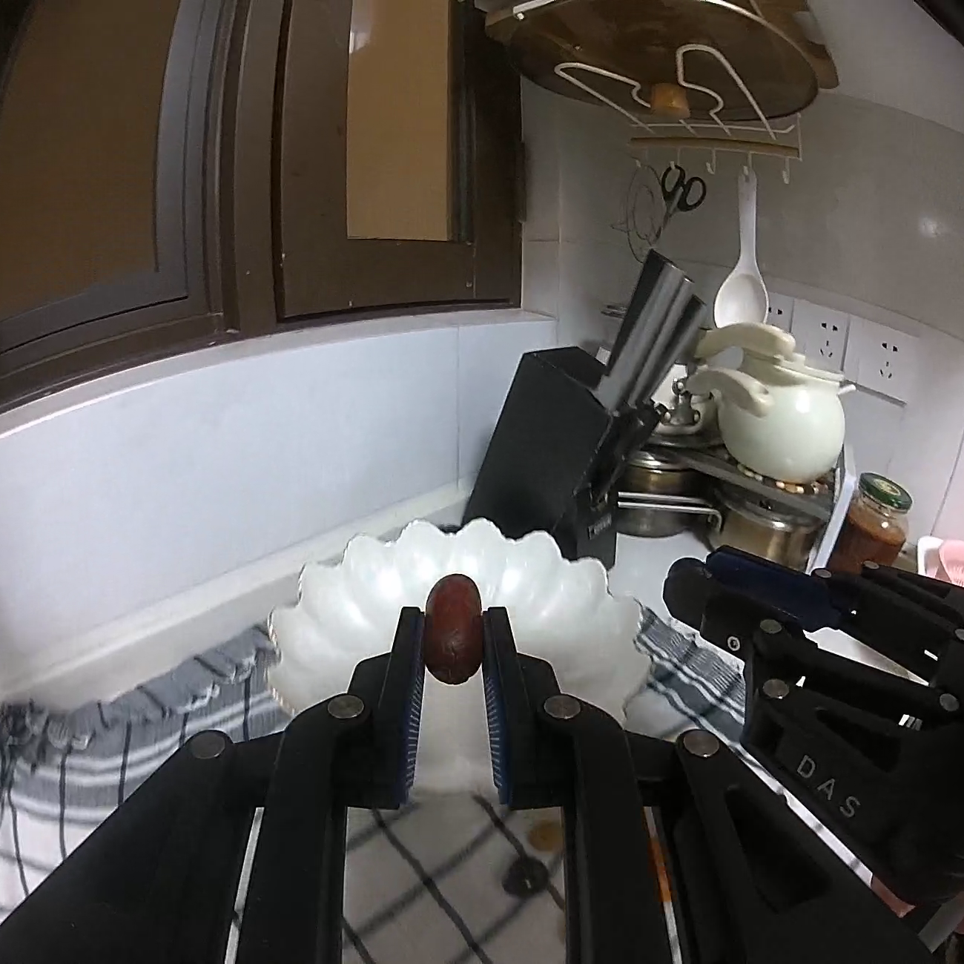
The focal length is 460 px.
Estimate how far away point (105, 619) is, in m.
0.307
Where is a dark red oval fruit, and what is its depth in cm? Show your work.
Pixel: (455, 603)
Edges: (453, 574), (453, 684)
Size in the image = 684 - 574 = 110 px
True size ≈ 3.1 cm
Distance = focal length · true size / size in the image = 460 · 3.1 / 110 = 13.0 cm
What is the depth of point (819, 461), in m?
0.362
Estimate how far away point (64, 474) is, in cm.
25.0
